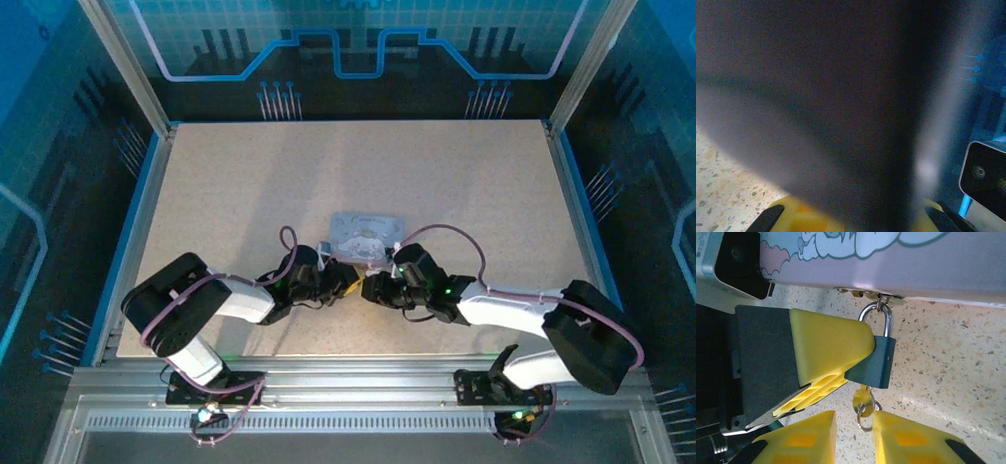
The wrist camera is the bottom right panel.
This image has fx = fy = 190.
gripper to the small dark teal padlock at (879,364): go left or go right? right
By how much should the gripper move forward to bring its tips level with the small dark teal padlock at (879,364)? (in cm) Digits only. 0.8
